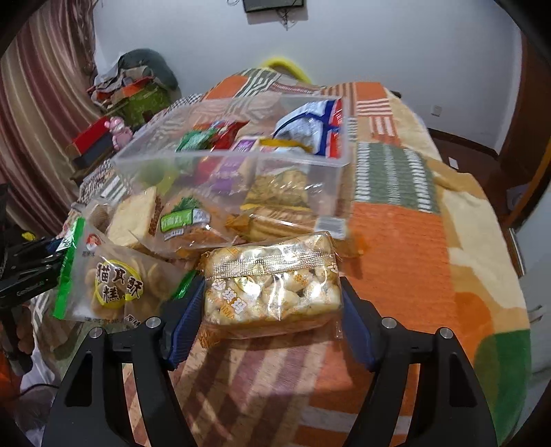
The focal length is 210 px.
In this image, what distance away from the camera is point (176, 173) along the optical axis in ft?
0.606

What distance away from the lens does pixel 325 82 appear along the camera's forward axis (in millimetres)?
1252

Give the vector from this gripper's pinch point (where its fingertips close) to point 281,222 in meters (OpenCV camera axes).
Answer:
(0.007, -0.041, 0.022)

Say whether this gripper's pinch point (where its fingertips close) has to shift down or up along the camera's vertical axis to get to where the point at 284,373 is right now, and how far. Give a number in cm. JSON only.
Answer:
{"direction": "down", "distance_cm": 4.8}

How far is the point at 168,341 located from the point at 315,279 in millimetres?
72

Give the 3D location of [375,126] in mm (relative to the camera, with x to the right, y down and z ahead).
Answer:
(255, -248, 425)

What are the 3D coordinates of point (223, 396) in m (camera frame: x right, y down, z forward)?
(-0.027, 0.099, 0.094)

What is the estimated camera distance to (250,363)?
0.357 feet

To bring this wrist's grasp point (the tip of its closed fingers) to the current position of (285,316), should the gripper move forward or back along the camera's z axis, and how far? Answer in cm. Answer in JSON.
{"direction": "back", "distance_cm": 3.6}

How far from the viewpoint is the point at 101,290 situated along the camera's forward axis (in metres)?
0.103

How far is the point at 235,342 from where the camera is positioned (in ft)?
0.395

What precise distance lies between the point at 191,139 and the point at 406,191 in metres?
0.257

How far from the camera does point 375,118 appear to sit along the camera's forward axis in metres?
0.447

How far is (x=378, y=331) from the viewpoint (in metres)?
0.068

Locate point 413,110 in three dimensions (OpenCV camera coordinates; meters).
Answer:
(1.142, -0.936, 1.198)

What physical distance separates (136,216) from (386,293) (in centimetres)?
22.2

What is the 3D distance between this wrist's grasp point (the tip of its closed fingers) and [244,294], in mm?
32

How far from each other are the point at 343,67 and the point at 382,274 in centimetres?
158.9

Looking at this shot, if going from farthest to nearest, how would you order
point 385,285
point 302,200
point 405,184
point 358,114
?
point 358,114 > point 405,184 > point 302,200 > point 385,285

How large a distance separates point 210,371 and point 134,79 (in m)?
1.979

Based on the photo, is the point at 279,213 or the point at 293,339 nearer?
the point at 293,339

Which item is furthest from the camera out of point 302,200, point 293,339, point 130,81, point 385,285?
point 130,81

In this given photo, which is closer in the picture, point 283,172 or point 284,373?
point 284,373

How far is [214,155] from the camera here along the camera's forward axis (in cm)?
15.5

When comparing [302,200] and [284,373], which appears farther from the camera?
[302,200]

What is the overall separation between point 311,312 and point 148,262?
11.6cm

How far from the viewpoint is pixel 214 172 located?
17.2 centimetres
